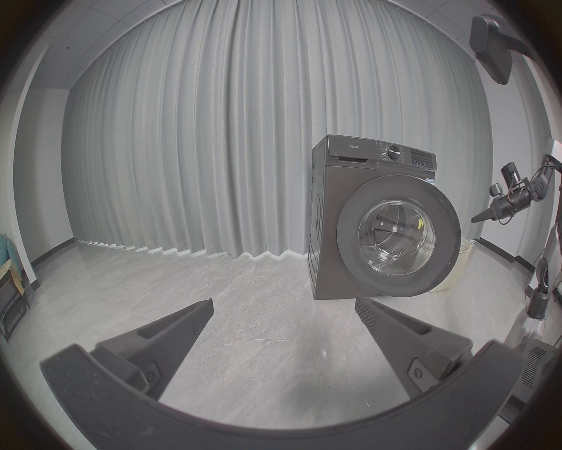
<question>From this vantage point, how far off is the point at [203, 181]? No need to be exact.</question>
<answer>108cm</answer>
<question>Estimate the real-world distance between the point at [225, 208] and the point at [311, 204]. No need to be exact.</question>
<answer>64cm</answer>
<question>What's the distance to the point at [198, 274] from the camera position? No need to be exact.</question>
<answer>104cm</answer>
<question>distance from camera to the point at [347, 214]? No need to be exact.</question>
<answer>60cm</answer>
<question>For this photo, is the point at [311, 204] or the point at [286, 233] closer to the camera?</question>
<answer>The point at [311, 204]</answer>
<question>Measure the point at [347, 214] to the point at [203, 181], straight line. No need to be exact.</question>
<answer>104cm</answer>
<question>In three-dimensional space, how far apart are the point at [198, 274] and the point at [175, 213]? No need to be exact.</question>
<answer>57cm</answer>
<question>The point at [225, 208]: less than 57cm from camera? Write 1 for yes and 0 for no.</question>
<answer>0</answer>
